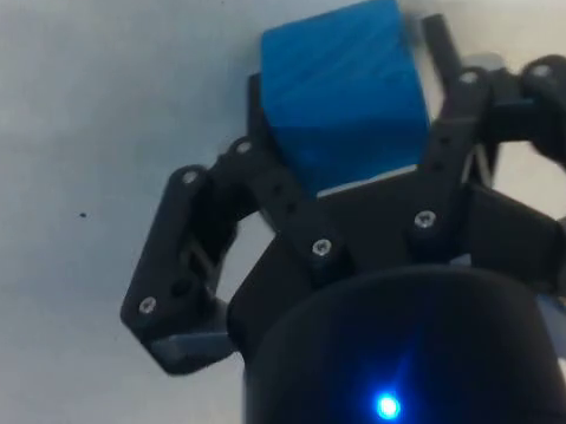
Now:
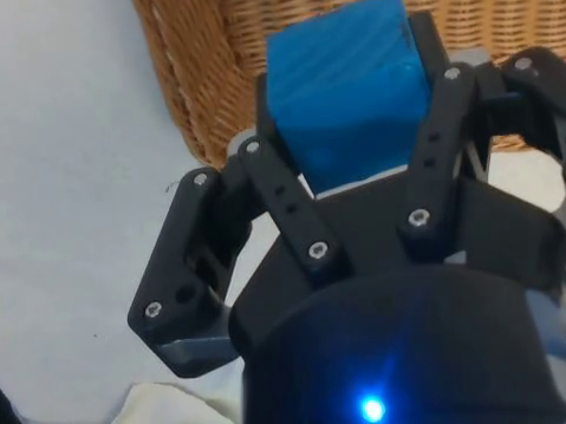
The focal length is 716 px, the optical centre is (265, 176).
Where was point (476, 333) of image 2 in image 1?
on the gripper
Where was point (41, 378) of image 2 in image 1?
out of view
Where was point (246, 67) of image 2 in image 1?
out of view
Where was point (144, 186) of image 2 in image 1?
out of view
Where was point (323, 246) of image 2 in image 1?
moved
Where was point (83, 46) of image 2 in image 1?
out of view
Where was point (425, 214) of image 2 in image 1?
moved
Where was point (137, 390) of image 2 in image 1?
out of view
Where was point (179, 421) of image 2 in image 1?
out of view
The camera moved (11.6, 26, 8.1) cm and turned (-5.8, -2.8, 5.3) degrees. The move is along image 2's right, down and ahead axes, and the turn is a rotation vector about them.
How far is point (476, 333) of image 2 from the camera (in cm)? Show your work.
Same point in image 1: it moves with the camera, so can't triangulate
Depth ~ 10.9 cm
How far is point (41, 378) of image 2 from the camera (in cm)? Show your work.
Same point in image 1: out of view, so can't triangulate
Depth ~ 70.8 cm
